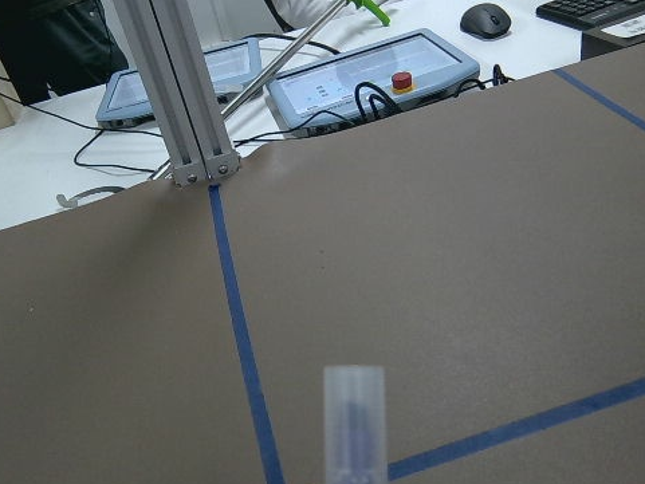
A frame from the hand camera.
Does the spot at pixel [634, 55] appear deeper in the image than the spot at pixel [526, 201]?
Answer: yes
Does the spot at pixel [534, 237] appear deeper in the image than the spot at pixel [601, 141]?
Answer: no
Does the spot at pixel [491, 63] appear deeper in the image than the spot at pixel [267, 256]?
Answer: yes
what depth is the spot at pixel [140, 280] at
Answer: 53.0 cm from the camera.
